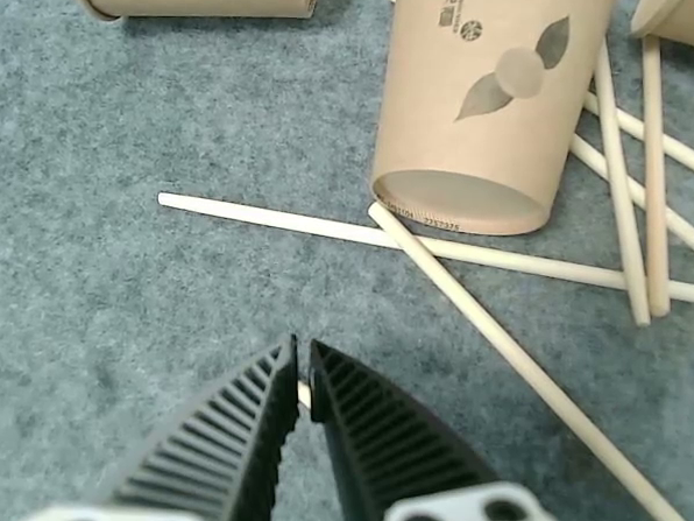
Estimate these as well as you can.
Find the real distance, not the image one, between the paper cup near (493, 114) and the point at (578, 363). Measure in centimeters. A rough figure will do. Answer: 8 centimetres.
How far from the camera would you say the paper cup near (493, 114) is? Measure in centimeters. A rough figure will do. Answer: 13 centimetres.
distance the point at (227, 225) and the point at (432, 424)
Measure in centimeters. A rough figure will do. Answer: 11 centimetres.
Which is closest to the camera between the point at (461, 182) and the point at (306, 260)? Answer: The point at (461, 182).
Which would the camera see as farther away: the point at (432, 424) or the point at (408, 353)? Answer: The point at (408, 353).
